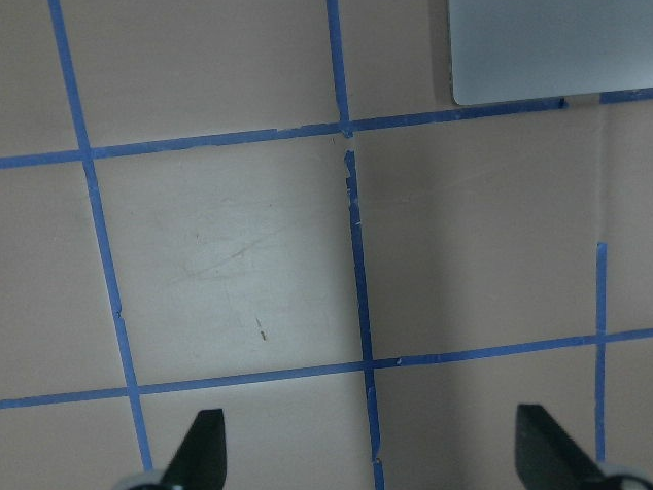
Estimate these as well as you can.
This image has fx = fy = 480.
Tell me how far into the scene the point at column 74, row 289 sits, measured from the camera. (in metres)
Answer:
about 0.467 meters
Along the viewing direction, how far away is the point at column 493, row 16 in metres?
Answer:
about 0.416 meters
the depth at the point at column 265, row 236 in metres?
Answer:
about 0.460 meters
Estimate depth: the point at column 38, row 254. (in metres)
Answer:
about 0.460 meters
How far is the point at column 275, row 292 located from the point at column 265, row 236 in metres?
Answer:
about 0.058 meters
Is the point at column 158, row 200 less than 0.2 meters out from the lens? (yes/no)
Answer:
no
